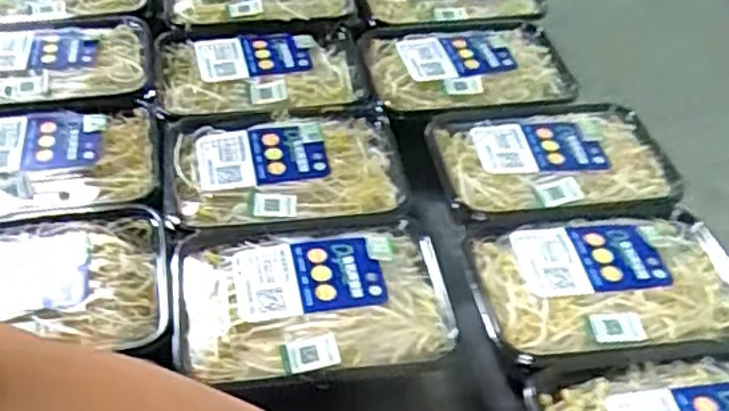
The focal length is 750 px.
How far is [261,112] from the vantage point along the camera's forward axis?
66.2cm

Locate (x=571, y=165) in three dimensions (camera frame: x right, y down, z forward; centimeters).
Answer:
(16.6, -3.2, 62.1)

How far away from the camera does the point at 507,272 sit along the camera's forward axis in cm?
54.8

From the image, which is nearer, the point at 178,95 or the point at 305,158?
the point at 305,158

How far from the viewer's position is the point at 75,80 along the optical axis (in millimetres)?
692

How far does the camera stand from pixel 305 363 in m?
0.480

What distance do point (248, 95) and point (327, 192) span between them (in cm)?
15.5

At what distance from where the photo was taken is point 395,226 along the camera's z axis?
566 mm

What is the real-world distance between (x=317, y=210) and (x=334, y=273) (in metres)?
0.074

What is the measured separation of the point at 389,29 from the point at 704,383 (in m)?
0.443

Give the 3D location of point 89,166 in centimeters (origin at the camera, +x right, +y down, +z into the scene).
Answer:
(-22.9, -3.2, 61.3)

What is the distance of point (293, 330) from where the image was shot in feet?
1.623

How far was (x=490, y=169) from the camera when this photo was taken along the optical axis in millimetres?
628

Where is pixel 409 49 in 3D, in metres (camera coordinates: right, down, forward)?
(0.043, -0.153, 0.741)

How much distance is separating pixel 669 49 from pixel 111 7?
0.696 m

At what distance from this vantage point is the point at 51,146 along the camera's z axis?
62.1 cm

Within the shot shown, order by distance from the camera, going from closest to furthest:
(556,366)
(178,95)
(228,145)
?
(556,366) → (228,145) → (178,95)

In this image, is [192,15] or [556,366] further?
[192,15]

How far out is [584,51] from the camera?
982 mm

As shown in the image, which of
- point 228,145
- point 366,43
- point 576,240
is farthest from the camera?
point 366,43

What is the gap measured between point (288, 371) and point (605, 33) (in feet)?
2.295

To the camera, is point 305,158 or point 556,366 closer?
point 556,366

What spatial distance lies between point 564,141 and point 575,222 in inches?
3.67
